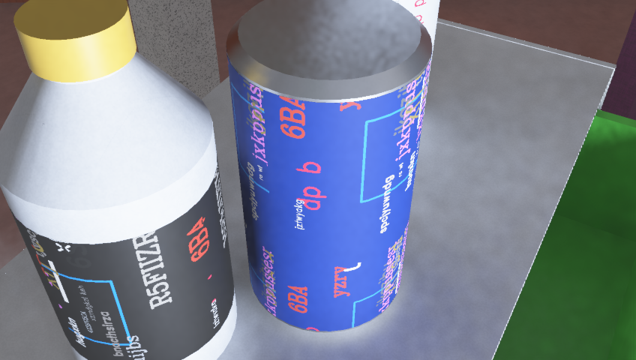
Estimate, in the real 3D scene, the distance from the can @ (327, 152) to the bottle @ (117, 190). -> 0.062 meters
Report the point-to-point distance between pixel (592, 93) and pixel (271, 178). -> 0.259 meters
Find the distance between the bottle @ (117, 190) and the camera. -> 0.186 meters
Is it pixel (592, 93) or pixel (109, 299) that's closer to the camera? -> pixel (109, 299)
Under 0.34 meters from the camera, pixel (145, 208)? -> yep
